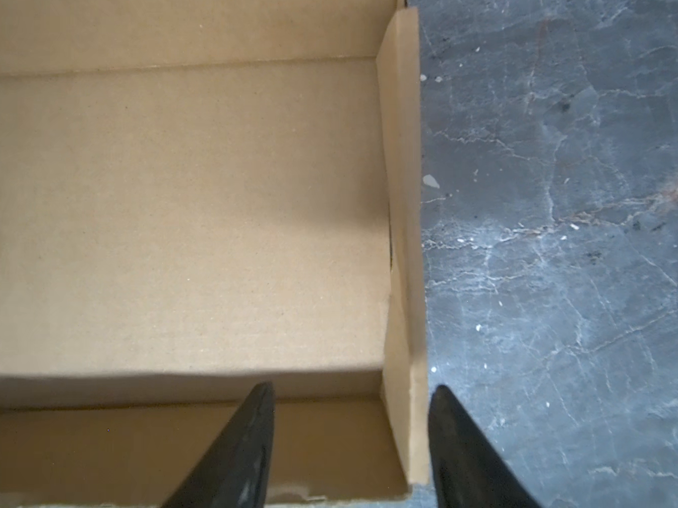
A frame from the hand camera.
Can you tell how far the brown cardboard box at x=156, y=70 is from the camera? Round it.
Answer:
~16 cm.
Work out how far left or right the brown cardboard box is from the claw. Round it.
Answer:
Left 9 cm.
